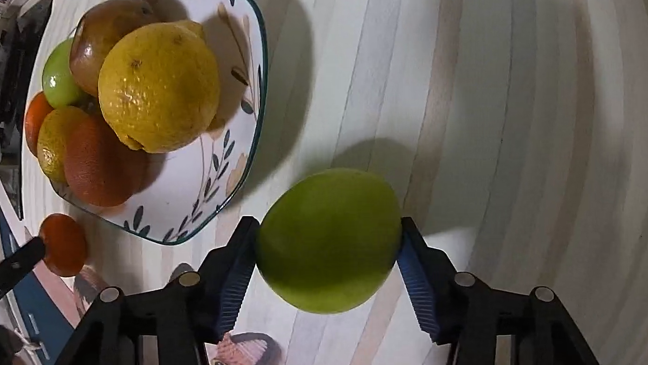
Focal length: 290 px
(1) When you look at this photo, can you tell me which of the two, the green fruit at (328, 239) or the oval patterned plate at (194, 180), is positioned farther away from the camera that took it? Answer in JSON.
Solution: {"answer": "oval patterned plate"}
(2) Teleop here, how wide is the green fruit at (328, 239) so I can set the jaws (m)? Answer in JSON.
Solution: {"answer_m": 0.050}
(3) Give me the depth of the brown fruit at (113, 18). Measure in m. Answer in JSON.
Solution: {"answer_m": 0.113}
